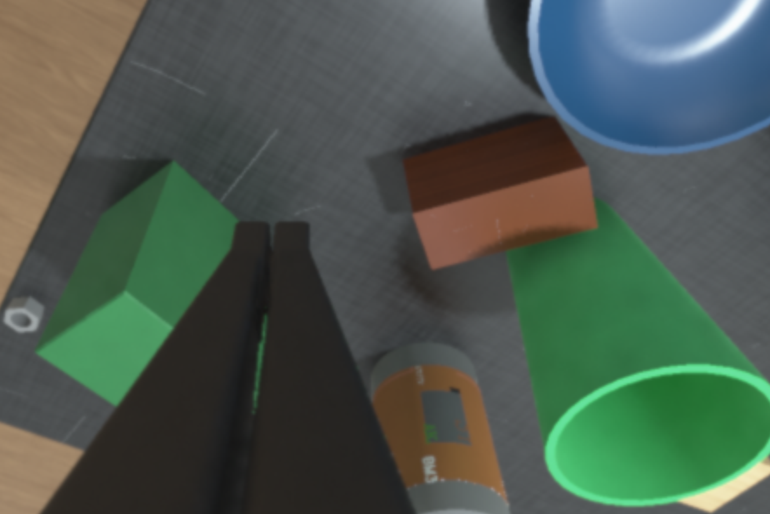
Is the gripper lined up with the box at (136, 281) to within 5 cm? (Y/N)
N.

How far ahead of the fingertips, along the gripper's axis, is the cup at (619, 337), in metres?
0.052 m.

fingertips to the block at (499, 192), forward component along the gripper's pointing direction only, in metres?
0.103 m.

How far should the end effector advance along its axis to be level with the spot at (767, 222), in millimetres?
142 mm.

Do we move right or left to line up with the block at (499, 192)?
Right.

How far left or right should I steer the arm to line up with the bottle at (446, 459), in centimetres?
6.6 cm to the right.

